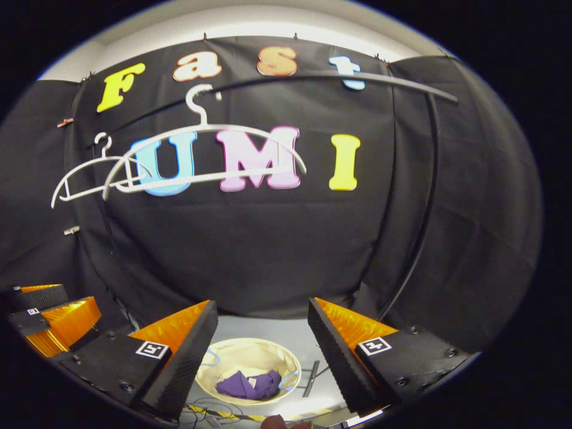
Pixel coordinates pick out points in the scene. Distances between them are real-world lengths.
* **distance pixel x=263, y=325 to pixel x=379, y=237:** 947 mm
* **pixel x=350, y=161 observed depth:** 864 mm
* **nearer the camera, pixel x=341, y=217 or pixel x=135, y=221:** pixel x=135, y=221
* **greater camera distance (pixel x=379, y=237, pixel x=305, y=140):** pixel x=379, y=237
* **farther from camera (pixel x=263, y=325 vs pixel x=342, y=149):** pixel x=263, y=325
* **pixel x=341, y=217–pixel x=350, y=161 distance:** 323 mm
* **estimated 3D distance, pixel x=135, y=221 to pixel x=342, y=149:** 1048 mm
